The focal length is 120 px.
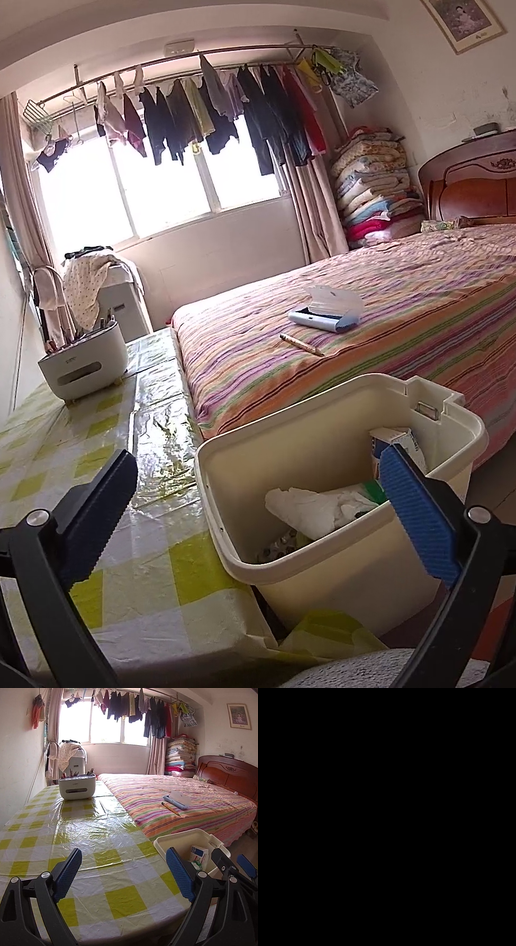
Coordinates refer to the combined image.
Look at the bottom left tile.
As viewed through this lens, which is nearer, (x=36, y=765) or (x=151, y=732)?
(x=36, y=765)

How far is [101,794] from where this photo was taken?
0.711m

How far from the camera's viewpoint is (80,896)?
6.60 inches

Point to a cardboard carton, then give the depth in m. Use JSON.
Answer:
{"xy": [198, 855], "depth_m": 0.345}

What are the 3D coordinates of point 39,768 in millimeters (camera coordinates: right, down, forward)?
(-1099, -613, 1127)

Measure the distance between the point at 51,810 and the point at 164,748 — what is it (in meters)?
2.946

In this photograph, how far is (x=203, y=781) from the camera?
1871 mm

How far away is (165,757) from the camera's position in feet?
8.980

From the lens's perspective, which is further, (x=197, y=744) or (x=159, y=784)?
(x=197, y=744)

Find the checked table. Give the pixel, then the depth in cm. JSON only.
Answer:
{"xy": [82, 838], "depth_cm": 31.9}

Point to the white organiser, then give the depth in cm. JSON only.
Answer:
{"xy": [77, 788], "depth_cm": 55.9}

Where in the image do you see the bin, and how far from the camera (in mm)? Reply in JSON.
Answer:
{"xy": [165, 845], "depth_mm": 334}

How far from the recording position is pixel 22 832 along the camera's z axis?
0.991 feet

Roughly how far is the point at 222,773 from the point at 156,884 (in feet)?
8.020

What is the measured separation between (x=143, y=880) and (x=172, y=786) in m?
0.983

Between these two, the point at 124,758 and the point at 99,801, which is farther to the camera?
the point at 124,758

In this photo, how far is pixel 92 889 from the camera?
0.185m

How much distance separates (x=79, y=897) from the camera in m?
0.165

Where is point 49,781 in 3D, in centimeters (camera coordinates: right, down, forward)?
(-129.5, -59.8, 164.8)

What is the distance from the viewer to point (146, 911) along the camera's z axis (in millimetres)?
151

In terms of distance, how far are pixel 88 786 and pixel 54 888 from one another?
1.902ft
